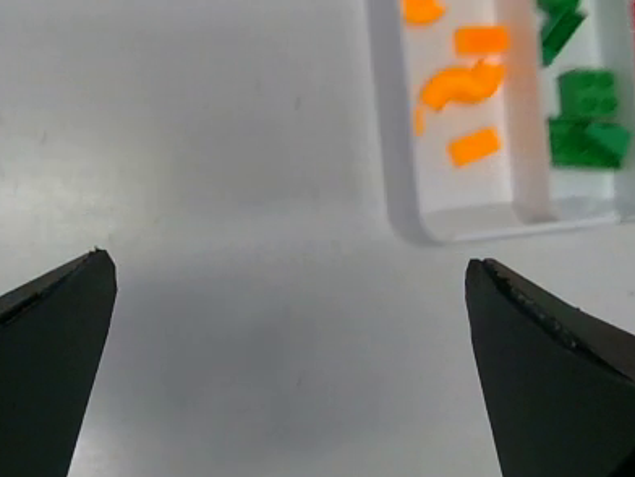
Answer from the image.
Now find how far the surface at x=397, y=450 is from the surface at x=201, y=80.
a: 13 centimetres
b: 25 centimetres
b
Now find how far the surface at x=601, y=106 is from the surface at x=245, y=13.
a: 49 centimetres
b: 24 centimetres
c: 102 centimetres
b
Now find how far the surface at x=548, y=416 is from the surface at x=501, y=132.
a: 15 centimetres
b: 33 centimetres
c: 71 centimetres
b
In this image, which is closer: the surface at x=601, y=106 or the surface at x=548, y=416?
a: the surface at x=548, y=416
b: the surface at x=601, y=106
a
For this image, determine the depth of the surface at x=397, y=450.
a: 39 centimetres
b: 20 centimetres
a
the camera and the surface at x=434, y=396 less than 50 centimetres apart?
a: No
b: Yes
b
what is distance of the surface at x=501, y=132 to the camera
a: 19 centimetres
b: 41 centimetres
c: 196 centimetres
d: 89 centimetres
b
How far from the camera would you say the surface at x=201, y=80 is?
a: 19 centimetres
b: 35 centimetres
b
